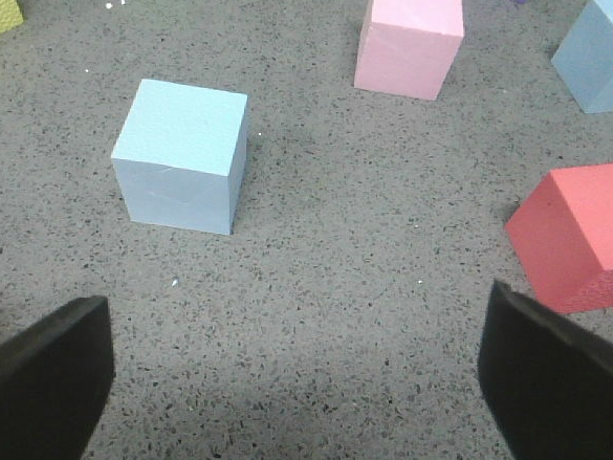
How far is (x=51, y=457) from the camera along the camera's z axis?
0.258ft

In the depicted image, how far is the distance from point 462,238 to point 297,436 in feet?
0.511

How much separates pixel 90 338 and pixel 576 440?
0.078 metres

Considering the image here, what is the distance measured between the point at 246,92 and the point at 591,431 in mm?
334

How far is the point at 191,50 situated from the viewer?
1.268ft

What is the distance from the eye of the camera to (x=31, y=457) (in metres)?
0.074

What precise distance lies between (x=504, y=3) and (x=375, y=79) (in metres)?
0.178

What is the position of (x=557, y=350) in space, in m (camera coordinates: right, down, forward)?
(0.038, 0.018, 0.080)

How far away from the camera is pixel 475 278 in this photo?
12.24 inches

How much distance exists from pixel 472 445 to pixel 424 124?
0.214 meters

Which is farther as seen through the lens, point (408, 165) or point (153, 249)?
point (408, 165)

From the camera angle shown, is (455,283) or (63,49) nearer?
(455,283)

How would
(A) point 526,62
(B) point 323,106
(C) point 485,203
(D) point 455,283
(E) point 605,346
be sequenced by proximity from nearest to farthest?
(E) point 605,346 → (D) point 455,283 → (C) point 485,203 → (B) point 323,106 → (A) point 526,62

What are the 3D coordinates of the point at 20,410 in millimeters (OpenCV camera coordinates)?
(-39, 25, 71)

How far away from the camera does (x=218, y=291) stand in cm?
28.9

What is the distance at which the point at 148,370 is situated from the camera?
0.263 metres

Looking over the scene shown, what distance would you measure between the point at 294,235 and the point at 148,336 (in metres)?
0.101

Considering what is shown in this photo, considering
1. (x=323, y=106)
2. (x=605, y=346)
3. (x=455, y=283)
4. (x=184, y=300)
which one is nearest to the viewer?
(x=605, y=346)

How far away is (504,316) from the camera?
9.3 centimetres

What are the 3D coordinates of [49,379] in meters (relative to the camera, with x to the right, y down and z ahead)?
(-0.039, 0.022, 0.078)

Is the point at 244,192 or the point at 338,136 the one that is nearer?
the point at 244,192

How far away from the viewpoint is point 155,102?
0.276m

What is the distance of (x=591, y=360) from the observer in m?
0.073
